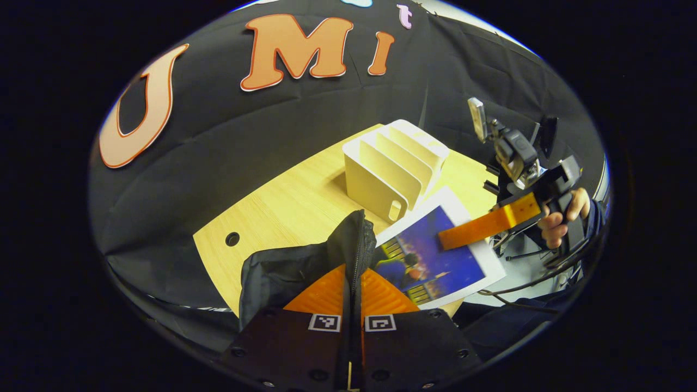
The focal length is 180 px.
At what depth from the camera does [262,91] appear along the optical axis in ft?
1.195

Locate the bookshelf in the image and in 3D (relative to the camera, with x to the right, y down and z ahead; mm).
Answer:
(389, 166), at (127, -115, 502)

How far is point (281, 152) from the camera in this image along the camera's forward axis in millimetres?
611

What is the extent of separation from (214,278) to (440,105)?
1.573 m

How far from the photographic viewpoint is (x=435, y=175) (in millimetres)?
589

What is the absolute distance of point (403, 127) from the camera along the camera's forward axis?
2.044 ft

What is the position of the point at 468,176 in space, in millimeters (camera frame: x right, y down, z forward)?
(561, -126, 661)

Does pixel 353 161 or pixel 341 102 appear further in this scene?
pixel 341 102

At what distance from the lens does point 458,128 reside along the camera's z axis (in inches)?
38.65

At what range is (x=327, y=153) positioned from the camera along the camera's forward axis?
79.3 centimetres

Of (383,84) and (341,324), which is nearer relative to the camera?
(341,324)

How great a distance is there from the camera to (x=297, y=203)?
23.41 inches

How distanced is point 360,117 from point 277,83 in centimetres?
50.0

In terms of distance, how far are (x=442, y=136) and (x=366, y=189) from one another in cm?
106.8

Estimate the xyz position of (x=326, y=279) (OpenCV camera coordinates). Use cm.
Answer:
(-1.4, 6.2, 10.8)

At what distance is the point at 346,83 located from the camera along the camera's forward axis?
0.550 meters

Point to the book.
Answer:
(435, 256)

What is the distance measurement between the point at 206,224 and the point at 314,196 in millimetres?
477

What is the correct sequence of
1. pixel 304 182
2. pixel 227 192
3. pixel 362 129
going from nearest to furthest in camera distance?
pixel 227 192, pixel 304 182, pixel 362 129
